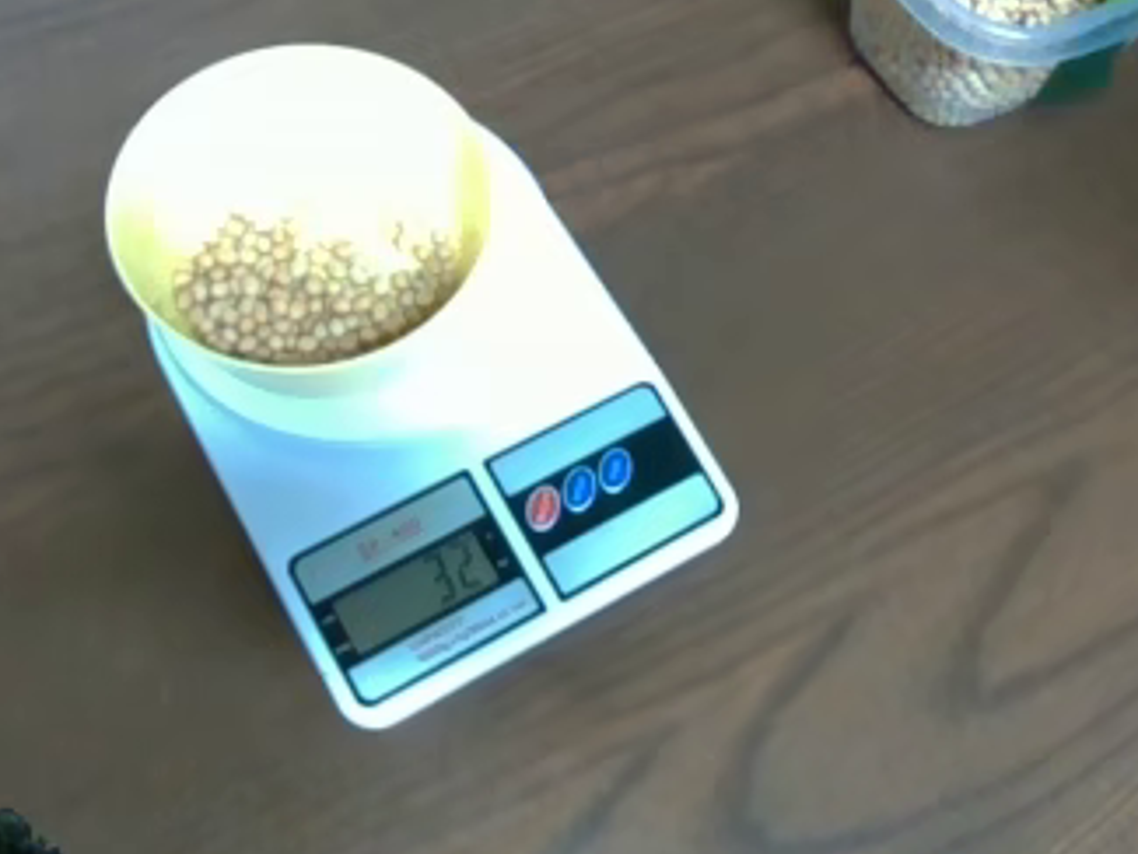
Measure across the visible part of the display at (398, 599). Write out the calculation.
True span ≈ 5.2 cm
Opposite edges: (343, 629), (486, 554)
Span in pixels = √((486 − 343)² + (629 − 554)²) = 161 px
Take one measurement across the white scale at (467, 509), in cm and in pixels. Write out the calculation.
True span ≈ 14.9 cm
Opposite edges: (251, 537), (627, 327)
Span in pixels = √((627 − 251)² + (537 − 327)²) = 431 px
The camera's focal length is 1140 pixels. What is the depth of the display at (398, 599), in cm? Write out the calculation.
Depth = focal length × true span / span in pixels = 1140 × 5.2 / 161 = 36.8 cm
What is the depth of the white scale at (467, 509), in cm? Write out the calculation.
Depth = focal length × true span / span in pixels = 1140 × 14.9 / 431 = 39.4 cm
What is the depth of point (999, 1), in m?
0.437
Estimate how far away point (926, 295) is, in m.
0.457
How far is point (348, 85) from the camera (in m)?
0.376
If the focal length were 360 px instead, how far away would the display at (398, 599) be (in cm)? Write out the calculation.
Depth = focal length × true span / span in pixels = 360 × 5.2 / 161 = 11.6 cm
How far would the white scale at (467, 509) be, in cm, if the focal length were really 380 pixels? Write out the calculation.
Depth = focal length × true span / span in pixels = 380 × 14.9 / 431 = 13.1 cm
